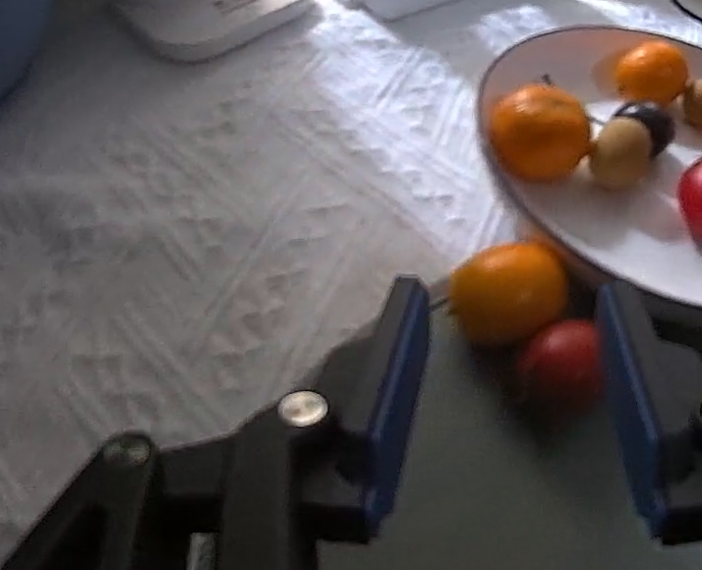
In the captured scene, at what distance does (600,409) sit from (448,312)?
0.195ft

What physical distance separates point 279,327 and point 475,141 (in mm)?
121

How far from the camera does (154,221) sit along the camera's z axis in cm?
22.0

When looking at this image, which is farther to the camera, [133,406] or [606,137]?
[606,137]

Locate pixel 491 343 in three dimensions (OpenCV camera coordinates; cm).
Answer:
(4.2, 1.9, 18.3)

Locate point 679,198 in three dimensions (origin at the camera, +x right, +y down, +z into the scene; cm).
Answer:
(12.4, -3.0, 20.3)

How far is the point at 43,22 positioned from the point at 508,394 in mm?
257

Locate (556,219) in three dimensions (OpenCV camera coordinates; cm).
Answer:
(7.6, -2.3, 21.3)

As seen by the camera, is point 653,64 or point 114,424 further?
point 653,64

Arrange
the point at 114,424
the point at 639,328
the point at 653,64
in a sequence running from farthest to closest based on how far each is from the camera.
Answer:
the point at 653,64 > the point at 114,424 > the point at 639,328

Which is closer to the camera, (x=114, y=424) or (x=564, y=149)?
(x=114, y=424)

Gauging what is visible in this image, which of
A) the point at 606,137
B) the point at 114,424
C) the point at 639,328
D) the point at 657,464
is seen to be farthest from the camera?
the point at 606,137

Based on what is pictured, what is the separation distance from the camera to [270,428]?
0.277ft

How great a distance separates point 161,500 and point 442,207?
176mm

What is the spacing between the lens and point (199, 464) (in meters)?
0.083

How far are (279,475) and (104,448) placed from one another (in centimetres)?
2.8

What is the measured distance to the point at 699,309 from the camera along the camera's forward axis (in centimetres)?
16.1

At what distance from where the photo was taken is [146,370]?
18.9cm

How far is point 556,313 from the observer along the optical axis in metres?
0.176

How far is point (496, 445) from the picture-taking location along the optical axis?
0.175m

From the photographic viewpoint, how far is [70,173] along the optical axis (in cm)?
23.1

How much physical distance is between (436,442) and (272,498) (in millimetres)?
110

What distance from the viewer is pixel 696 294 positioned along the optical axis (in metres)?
0.192
